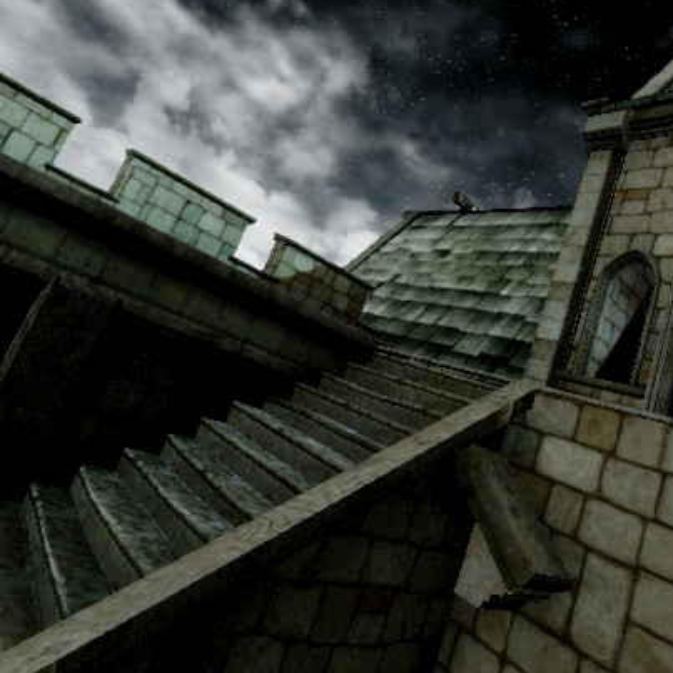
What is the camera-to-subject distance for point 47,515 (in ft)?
14.9

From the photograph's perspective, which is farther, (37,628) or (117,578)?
(117,578)

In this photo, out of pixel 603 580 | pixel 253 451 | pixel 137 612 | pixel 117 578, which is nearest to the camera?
pixel 137 612

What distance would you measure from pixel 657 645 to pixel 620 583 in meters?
0.39

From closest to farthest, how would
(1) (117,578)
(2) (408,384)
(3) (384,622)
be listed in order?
(1) (117,578) < (3) (384,622) < (2) (408,384)

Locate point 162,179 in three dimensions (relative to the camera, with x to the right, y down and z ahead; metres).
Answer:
(-2.88, -2.67, 8.88)

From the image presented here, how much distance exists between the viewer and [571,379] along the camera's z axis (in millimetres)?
7182

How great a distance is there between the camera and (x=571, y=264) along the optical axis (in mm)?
7613

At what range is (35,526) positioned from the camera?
4545mm

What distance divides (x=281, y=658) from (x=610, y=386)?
4962 millimetres

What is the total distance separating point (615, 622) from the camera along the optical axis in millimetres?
4012

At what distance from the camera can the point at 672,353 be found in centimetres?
632

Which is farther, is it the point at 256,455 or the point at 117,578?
the point at 256,455

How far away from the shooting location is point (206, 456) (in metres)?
5.35

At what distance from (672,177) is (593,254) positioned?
1492 mm

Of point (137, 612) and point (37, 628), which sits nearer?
point (137, 612)

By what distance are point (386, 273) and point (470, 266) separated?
2640 millimetres

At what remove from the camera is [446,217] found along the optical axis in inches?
622

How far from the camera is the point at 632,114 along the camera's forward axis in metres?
7.51

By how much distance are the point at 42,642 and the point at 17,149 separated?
6.97 metres

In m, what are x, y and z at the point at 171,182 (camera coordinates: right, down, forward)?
(-2.76, -2.64, 8.96)

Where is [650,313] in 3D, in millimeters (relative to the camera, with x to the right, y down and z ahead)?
(4043, -322, 6606)

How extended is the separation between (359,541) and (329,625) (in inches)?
23.0
